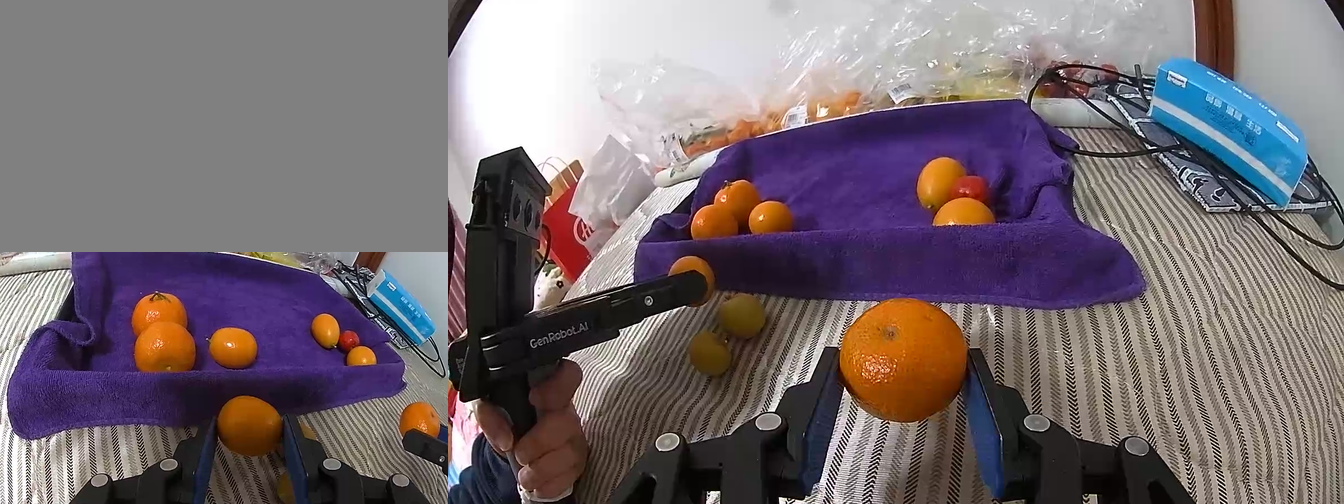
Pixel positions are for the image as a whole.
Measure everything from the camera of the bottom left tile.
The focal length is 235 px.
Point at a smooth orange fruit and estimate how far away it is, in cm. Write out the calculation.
Pixel: (233, 347)
Opposite edges: (209, 348), (257, 348)
Size in the image = 257 - 209 = 48 px
True size ≈ 3.6 cm
Distance from the camera = focal length * true size / size in the image = 235 * 3.6 / 48 = 17.6 cm
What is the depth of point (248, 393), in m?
0.146
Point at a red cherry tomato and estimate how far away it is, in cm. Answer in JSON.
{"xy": [349, 340], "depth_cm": 24.5}
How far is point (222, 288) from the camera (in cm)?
27.7
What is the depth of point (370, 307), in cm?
39.4
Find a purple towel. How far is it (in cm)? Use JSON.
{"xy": [215, 393], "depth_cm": 13.6}
